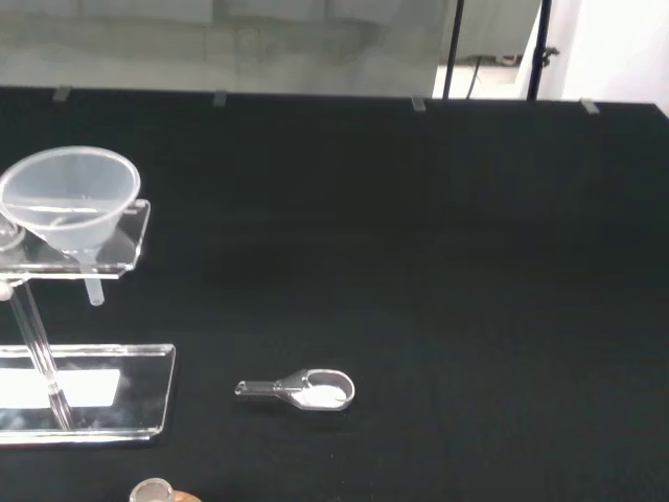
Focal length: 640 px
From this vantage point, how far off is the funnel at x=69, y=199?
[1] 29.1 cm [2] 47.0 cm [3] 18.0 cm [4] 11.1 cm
2
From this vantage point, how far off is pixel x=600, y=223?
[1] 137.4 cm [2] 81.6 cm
2
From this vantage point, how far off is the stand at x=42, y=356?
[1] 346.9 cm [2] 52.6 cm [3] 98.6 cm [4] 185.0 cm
2
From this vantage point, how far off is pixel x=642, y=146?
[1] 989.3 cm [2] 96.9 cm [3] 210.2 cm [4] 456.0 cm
2
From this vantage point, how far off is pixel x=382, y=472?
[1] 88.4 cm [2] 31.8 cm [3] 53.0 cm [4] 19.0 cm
3
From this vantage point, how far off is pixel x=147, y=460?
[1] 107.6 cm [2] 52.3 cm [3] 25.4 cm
2
